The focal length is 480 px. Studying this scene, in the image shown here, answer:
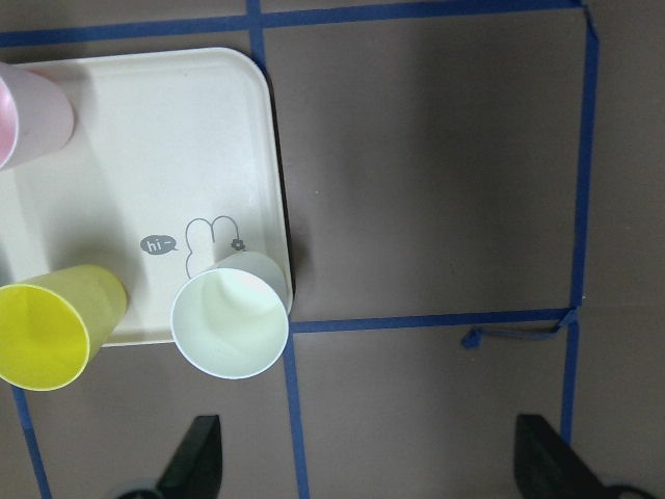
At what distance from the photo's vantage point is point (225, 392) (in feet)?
1.37

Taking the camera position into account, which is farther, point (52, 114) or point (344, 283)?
point (344, 283)

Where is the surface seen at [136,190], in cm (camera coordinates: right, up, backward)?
(-15.3, 4.7, -37.1)

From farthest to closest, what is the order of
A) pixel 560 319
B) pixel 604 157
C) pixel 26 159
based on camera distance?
pixel 560 319, pixel 604 157, pixel 26 159

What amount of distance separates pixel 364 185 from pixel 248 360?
15.5cm

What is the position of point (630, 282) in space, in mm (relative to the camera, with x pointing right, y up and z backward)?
(239, -25, -389)

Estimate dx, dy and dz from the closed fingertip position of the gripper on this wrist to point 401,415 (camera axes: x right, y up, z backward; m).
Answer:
(0.046, -0.086, -0.263)

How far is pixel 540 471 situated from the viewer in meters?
0.13

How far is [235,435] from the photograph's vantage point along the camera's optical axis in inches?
16.85

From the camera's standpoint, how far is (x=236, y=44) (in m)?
0.34

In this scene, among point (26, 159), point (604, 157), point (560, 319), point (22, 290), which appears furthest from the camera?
point (560, 319)

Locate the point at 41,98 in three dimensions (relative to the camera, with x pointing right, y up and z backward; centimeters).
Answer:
(-19.0, 9.9, -31.1)

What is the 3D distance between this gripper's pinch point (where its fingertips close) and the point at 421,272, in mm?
238

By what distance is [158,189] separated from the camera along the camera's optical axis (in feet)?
1.22

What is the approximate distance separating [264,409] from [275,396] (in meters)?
0.02

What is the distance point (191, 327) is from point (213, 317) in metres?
0.04

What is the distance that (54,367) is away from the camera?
339 mm

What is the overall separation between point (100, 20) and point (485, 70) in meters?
0.28

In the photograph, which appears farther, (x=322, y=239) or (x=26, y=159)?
(x=322, y=239)

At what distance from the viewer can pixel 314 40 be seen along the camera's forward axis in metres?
0.34

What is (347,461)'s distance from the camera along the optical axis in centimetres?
43.6

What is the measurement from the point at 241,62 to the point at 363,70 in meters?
0.09

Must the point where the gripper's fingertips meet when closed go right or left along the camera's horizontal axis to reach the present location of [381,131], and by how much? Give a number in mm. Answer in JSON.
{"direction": "right", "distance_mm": 22}

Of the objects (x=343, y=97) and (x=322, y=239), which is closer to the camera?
(x=343, y=97)

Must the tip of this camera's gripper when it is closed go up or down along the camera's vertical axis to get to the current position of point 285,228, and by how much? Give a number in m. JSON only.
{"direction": "up", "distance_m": 0.076}

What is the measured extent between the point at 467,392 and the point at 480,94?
0.24 meters

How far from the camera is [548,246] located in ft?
1.25
